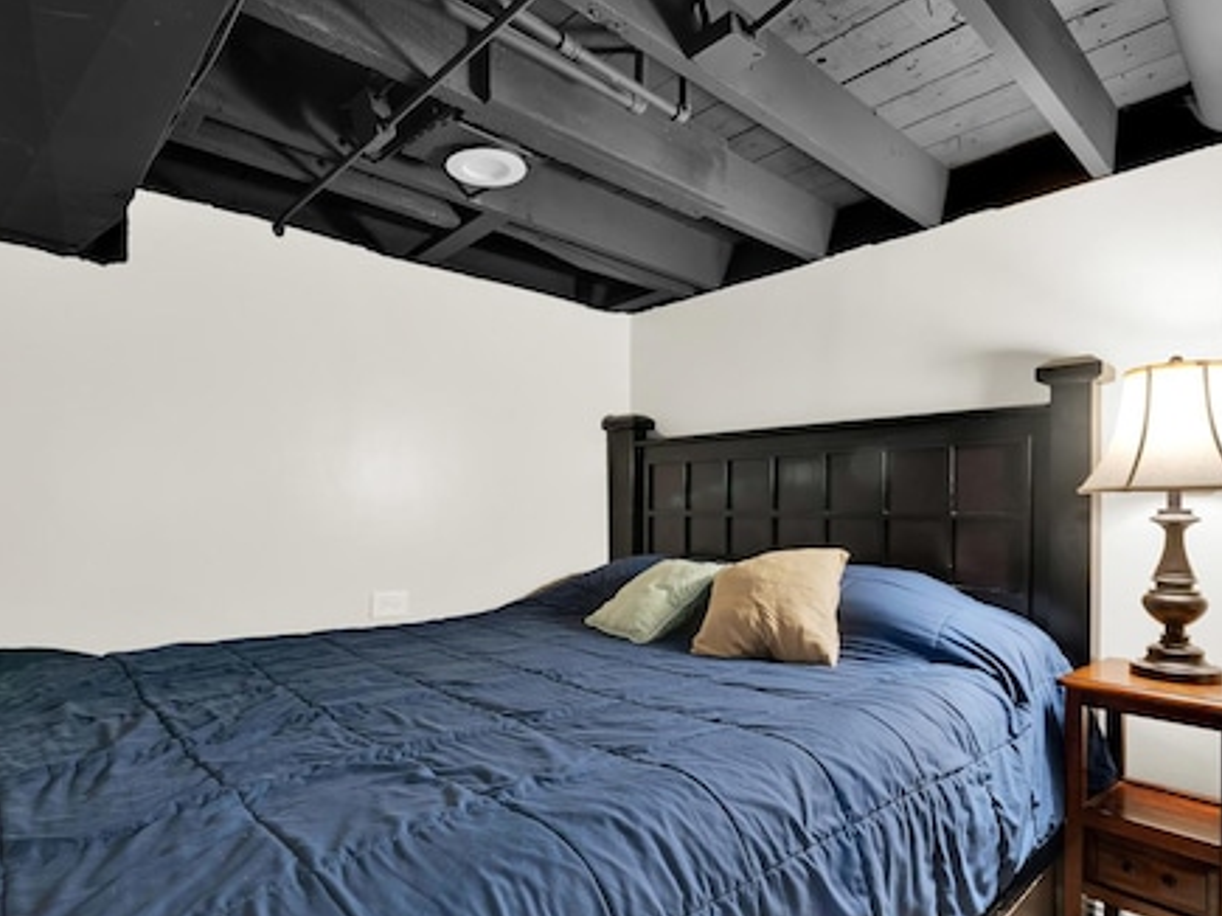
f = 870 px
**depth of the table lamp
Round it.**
That's 1.7m.

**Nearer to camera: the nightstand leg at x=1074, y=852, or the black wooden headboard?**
The nightstand leg.

